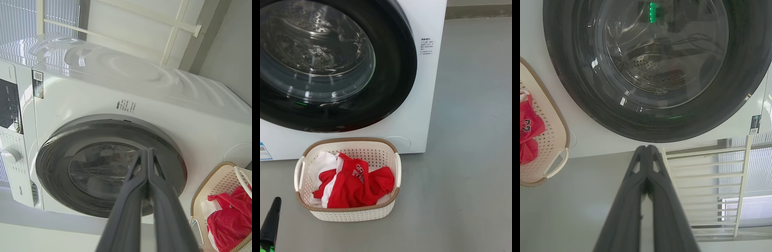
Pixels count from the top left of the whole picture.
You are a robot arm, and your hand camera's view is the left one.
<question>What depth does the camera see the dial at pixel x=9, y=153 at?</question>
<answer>21.2 inches.</answer>
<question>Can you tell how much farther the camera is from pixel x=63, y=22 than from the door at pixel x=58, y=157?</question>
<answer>23.2 inches.</answer>
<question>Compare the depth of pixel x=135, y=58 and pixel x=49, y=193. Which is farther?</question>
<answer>Pixel x=135, y=58.</answer>
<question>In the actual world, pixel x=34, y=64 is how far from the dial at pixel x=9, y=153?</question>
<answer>11.6 inches.</answer>
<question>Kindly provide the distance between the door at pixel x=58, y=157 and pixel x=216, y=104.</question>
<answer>18.6 inches.</answer>
